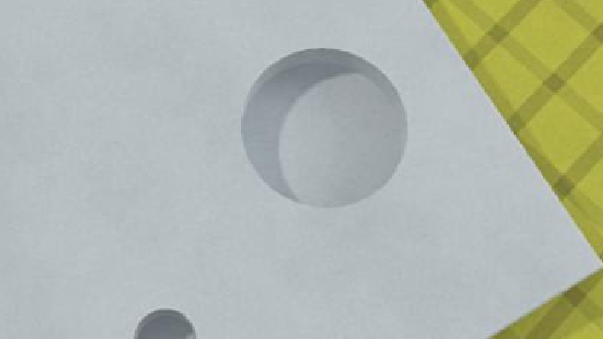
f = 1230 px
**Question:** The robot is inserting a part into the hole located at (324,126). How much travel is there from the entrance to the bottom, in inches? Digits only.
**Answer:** 0.4

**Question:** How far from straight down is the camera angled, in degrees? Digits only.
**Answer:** 16

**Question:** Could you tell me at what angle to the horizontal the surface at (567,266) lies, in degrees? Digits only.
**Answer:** 0

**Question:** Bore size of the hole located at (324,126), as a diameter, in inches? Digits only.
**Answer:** 1.6

